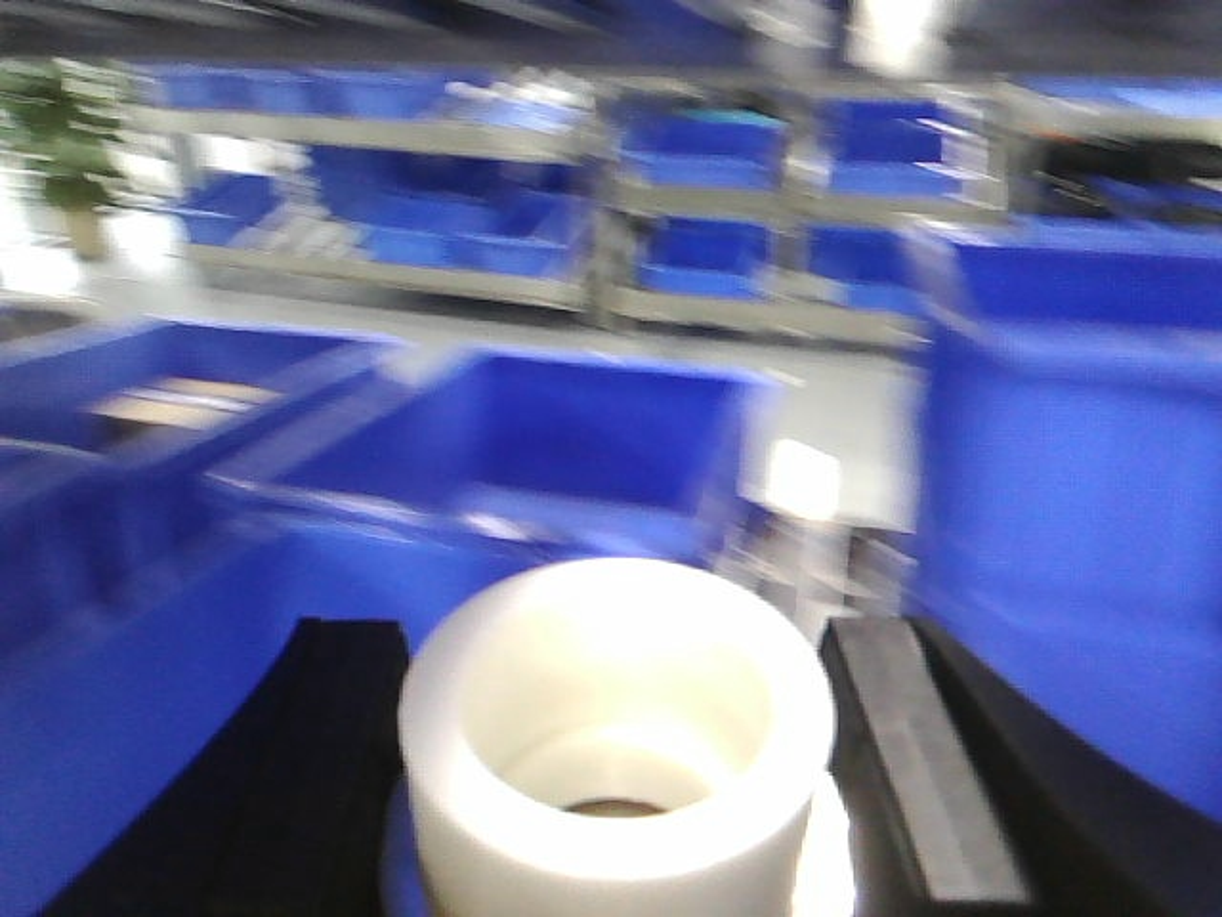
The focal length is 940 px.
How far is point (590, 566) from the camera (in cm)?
12.5
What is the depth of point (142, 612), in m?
0.509
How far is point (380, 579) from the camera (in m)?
0.601
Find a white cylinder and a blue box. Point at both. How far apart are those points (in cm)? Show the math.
White cylinder: at (592, 686), depth ~ 11.9 cm
Blue box: at (1072, 533), depth ~ 49.9 cm
Difference in the image plane ~ 24.7 cm
Depth difference = 49.9 - 11.9 = 38.0 cm
Distance = sqrt(difference in the image plane**2 + depth difference**2) = sqrt(24.7**2 + 38.0**2) = 45.3 cm
